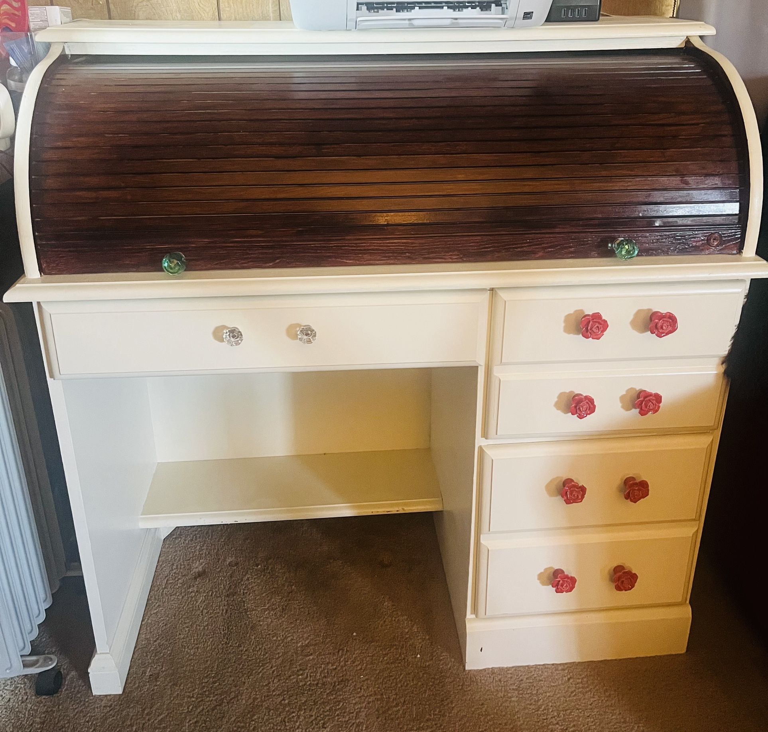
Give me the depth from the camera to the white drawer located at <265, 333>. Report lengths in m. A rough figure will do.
roughly 1.7 m
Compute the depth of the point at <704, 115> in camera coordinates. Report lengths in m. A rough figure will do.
roughly 1.8 m
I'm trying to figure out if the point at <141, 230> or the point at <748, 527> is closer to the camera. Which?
the point at <141, 230>
